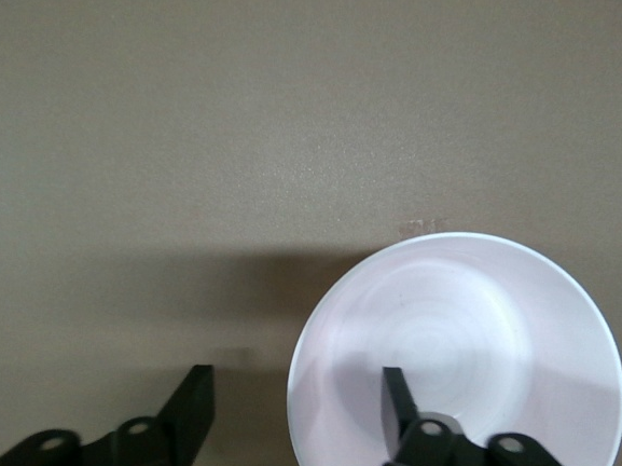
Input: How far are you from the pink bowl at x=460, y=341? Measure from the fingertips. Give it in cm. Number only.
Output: 7.7
